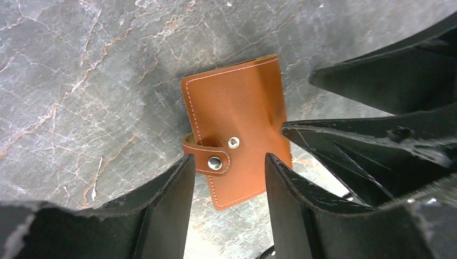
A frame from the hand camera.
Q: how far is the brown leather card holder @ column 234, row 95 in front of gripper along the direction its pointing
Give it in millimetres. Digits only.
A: 39
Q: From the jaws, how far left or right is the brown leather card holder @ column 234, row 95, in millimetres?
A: 4 to the right
